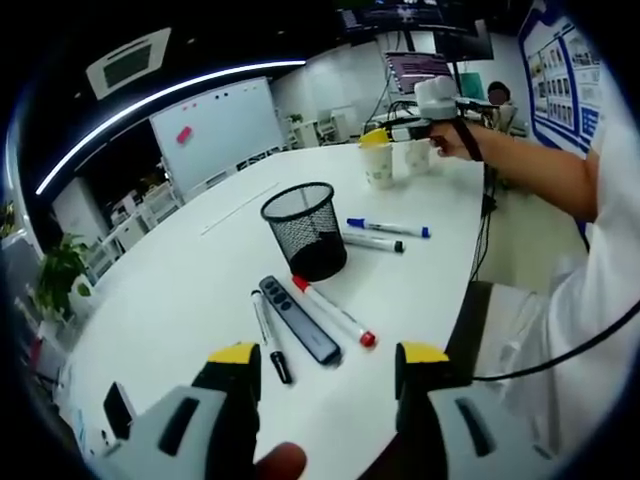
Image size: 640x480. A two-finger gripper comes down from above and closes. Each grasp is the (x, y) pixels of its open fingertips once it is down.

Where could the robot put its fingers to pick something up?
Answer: [[376, 238], [390, 219]]

